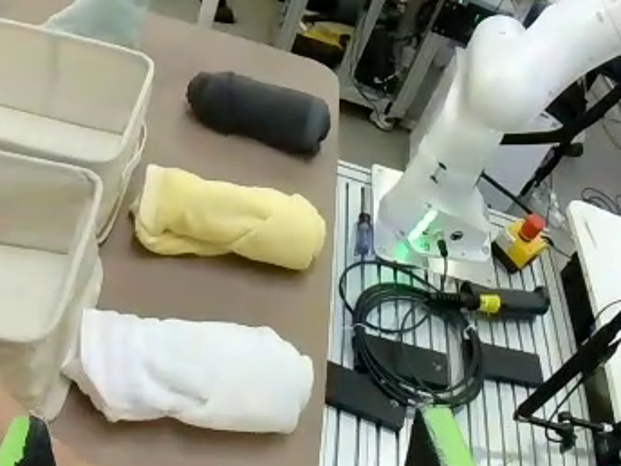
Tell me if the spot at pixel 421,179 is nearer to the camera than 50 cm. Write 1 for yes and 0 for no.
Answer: 0
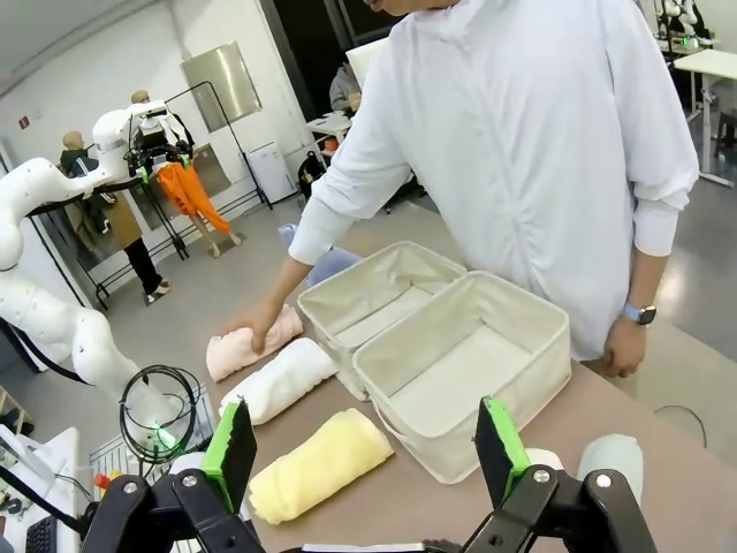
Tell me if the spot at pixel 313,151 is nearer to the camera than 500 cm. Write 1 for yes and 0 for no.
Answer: 1
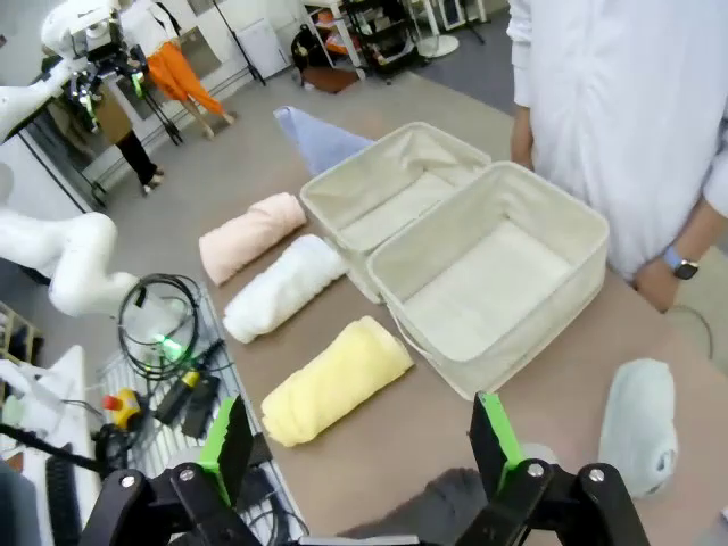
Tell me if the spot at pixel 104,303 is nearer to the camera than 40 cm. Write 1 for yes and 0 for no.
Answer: 0
